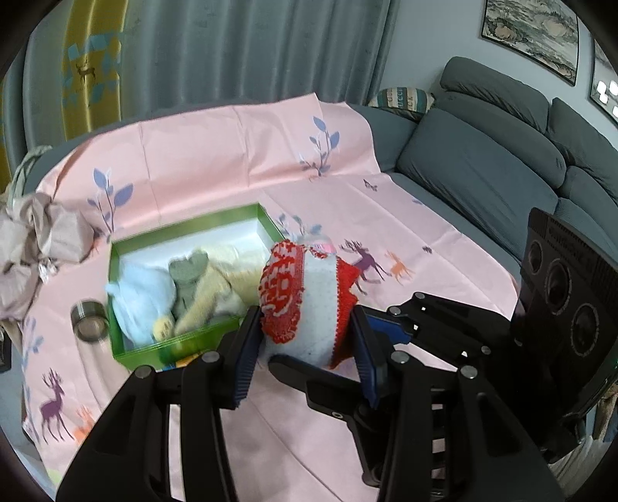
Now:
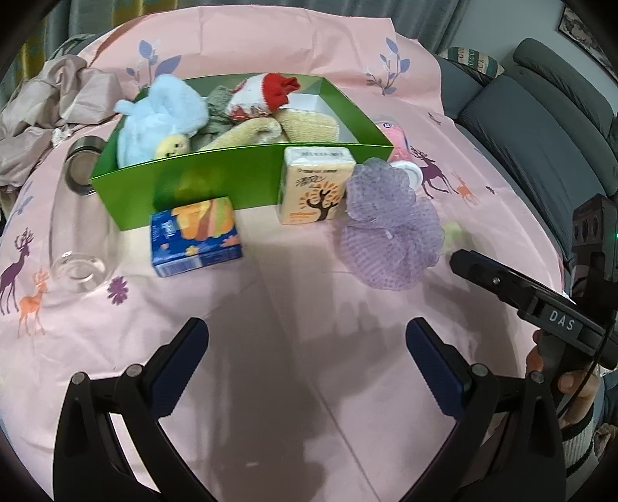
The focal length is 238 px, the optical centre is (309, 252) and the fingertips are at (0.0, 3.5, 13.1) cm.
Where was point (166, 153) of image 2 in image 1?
[161, 332]
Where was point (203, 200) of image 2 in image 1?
[194, 353]
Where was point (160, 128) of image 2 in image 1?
[149, 313]
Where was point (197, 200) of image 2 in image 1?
[190, 354]
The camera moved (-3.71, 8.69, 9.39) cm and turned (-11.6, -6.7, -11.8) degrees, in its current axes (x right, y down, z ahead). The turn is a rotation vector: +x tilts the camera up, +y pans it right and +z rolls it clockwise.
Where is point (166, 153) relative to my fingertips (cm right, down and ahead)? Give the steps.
Match in image 1: (161, 332)
Lens distortion: too large to triangulate
Depth by eye: about 14.7 cm
Right of the camera: about -11.1 cm
Down from the camera: about -7.6 cm
From the fingertips = (right, down, depth) - fingertips = (-11.1, -7.6, 14.7) - (0.0, 3.5, 13.1) = (-11.1, -11.1, 1.6) cm
Between the fingers? no
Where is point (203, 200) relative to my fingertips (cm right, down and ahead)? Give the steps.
Match in image 1: (194, 353)
Lens distortion: too large to triangulate
Depth by eye: about 18.6 cm
Right of the camera: about -9.2 cm
Down from the camera: about -4.5 cm
From the fingertips = (right, down, depth) - fingertips = (-9.2, -4.5, 18.6) - (0.0, 3.5, 13.1) = (-9.2, -8.0, 5.5) cm
Between the fingers? no
